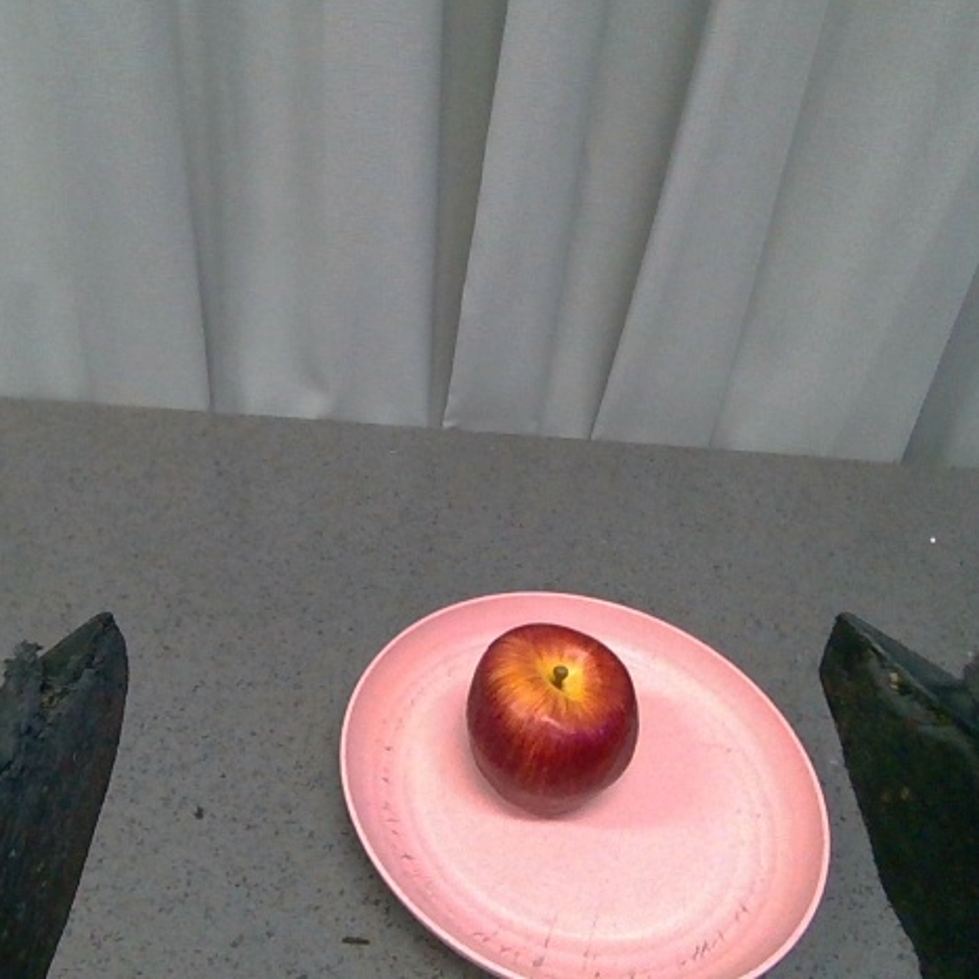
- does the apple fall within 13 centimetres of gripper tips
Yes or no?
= No.
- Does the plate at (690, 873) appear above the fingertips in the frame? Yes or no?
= No.
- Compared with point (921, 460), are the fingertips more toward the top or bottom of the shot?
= Bottom.
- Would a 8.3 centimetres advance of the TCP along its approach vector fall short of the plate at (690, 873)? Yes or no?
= Yes.
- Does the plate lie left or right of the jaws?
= right
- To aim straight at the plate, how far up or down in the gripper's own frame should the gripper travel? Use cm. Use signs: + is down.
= +26.9
